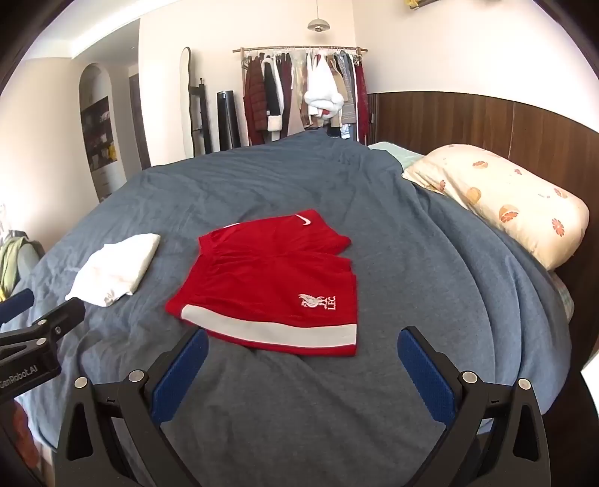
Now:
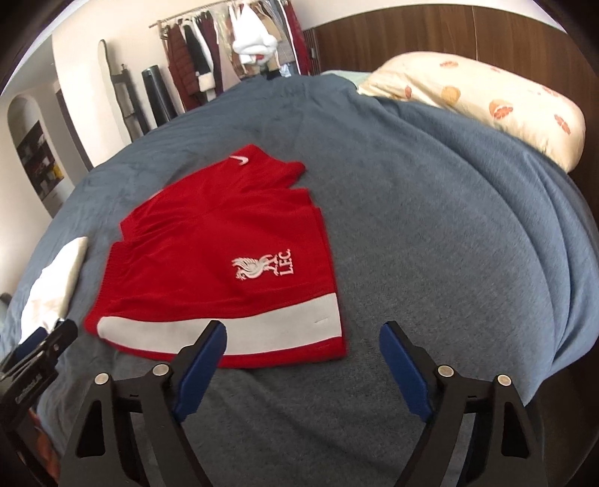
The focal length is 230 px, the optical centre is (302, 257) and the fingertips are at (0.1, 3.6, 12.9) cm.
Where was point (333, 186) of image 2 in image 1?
[366, 261]
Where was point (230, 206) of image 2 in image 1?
[296, 258]
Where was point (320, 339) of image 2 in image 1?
[343, 344]
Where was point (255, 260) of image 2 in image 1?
[313, 297]
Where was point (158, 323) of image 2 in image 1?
[239, 319]
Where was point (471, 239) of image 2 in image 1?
[442, 311]
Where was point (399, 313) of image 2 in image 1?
[385, 341]
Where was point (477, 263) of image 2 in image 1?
[440, 325]
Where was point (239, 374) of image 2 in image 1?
[292, 356]
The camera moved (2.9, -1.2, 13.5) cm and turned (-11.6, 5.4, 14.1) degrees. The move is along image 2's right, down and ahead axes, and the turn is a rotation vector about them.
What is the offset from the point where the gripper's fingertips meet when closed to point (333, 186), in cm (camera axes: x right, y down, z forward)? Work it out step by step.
In image 1: (366, 261)
Lens distortion: too large to triangulate
Depth by eye ≈ 26.0 cm
Right of the camera ≈ 3.7 cm
Down from the camera ≈ -8.3 cm
Offset = (right, down, depth) − fingertips = (3.7, -8.3, 26.0) − (0.1, 3.6, 12.9) = (3.6, -11.9, 13.1) cm
Would the fingertips close on that exact spot? no
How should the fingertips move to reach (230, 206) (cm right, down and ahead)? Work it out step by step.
In image 1: (296, 258)
Lens distortion: too large to triangulate
Depth by eye ≈ 26.3 cm
Right of the camera ≈ -8.6 cm
Down from the camera ≈ -6.1 cm
Offset = (right, down, depth) − fingertips = (-8.6, -6.1, 26.3) − (0.1, 3.6, 12.9) = (-8.7, -9.7, 13.4) cm
Would the fingertips close on that exact spot? no
